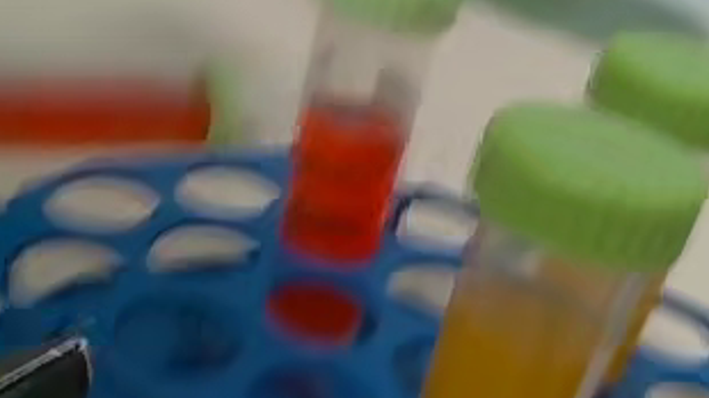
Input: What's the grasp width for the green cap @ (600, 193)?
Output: 0.032 metres.
